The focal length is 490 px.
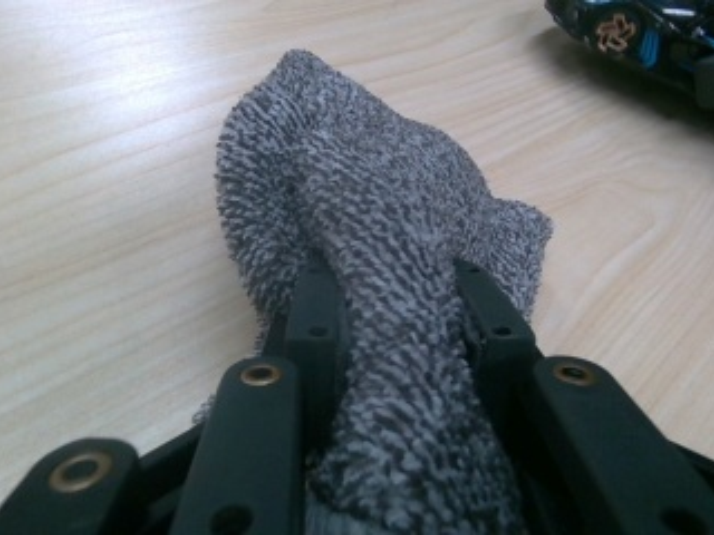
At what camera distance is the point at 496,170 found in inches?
7.95

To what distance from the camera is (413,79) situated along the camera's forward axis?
22.6 cm

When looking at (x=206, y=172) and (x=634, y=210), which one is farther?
(x=634, y=210)

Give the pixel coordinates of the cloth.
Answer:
[362,201]

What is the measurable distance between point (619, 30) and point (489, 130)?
89 mm

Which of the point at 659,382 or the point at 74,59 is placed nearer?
the point at 659,382

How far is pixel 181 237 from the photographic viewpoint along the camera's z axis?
0.489ft

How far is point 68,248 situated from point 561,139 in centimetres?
20.6

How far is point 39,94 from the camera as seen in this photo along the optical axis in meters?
0.168

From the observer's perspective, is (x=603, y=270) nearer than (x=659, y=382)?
No

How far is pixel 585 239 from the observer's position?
0.625 feet

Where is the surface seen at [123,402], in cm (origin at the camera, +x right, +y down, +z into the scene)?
(-5.8, 3.4, 11.8)

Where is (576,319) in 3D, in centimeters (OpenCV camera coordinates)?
(7.5, 1.8, 16.7)

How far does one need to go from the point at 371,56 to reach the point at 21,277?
0.569 ft

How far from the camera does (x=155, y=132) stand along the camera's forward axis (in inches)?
6.73

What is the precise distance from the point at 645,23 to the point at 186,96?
0.700 ft

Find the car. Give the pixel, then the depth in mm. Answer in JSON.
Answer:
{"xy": [699, 36], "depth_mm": 228}

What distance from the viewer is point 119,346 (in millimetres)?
126

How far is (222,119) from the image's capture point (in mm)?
182
